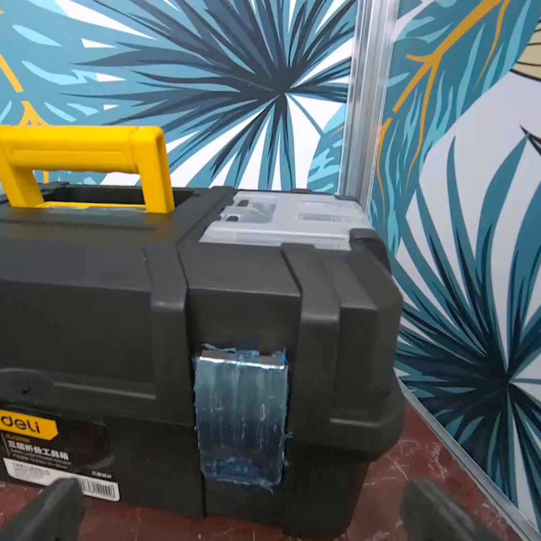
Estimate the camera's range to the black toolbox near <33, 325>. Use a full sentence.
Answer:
The range from the camera to the black toolbox near <33, 325> is 187mm.
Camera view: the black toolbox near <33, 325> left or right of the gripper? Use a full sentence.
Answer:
Relative to the end effector, the black toolbox near <33, 325> falls on the left.
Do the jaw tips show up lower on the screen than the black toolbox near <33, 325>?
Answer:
Yes.
